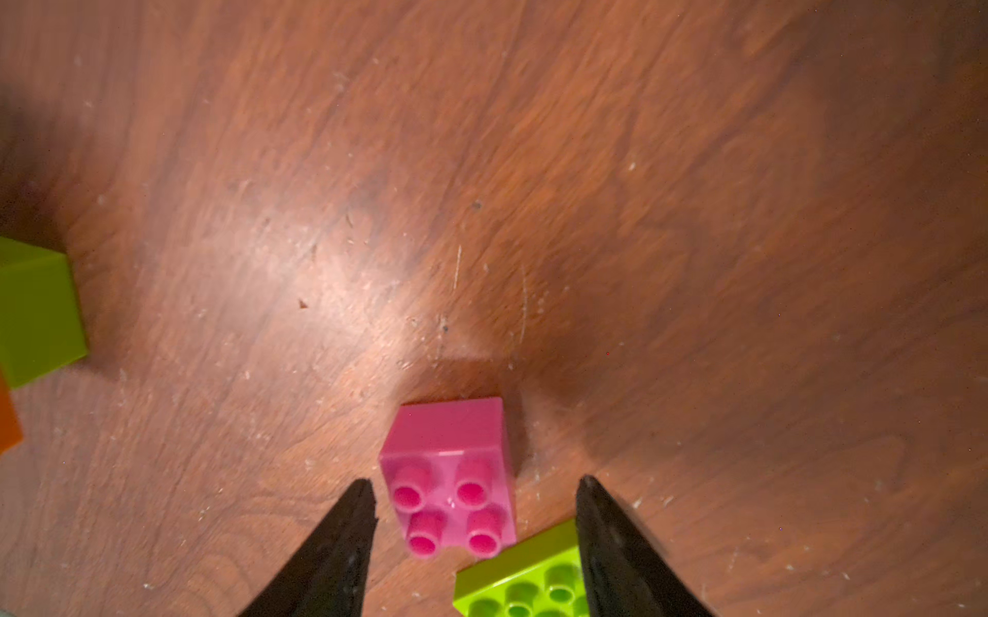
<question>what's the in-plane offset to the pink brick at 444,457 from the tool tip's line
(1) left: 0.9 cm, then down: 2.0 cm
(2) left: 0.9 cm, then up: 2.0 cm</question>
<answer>(2) left: 0.9 cm, then up: 2.0 cm</answer>
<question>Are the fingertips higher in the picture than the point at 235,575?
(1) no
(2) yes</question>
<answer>(2) yes</answer>
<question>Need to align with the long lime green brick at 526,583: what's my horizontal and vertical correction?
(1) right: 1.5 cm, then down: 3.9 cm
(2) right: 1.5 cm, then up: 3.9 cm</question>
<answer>(1) right: 1.5 cm, then down: 3.9 cm</answer>
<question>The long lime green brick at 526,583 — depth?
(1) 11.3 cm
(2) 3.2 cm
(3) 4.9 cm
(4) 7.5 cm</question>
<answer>(1) 11.3 cm</answer>
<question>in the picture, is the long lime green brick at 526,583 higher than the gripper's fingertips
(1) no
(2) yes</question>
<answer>(1) no</answer>
